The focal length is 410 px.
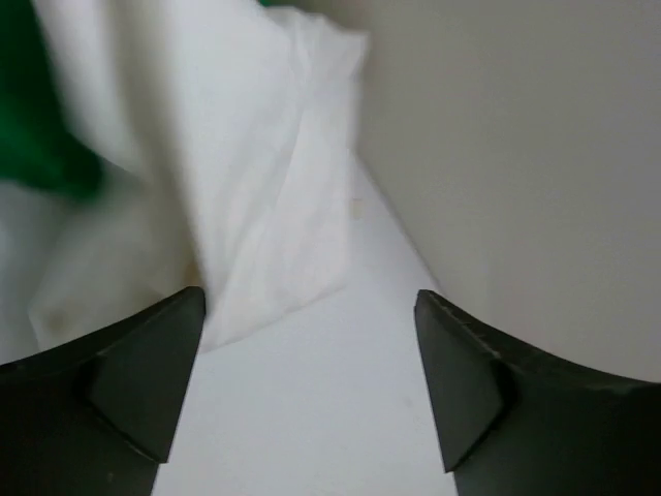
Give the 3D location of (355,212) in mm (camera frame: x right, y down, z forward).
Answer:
(34, -40, 415)

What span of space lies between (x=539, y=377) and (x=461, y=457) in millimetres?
45

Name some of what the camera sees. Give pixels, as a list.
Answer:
- white shirt (258, 176)

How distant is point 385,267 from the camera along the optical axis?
46.2 cm

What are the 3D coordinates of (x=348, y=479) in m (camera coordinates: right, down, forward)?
(0.026, 0.230, 0.406)

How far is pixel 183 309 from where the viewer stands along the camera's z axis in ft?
0.424

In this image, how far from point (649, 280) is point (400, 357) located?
0.928 ft

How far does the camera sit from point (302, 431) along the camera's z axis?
35.1 centimetres

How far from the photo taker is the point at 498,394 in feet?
0.262

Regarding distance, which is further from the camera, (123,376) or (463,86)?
(463,86)

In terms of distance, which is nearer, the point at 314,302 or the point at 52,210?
the point at 52,210

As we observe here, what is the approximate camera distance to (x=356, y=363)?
41.7cm

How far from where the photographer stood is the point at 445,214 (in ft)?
1.589

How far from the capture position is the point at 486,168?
414mm

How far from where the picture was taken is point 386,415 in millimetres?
464

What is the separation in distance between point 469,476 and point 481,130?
14.02 inches

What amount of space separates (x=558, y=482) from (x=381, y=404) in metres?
0.414

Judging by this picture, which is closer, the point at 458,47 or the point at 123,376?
the point at 123,376
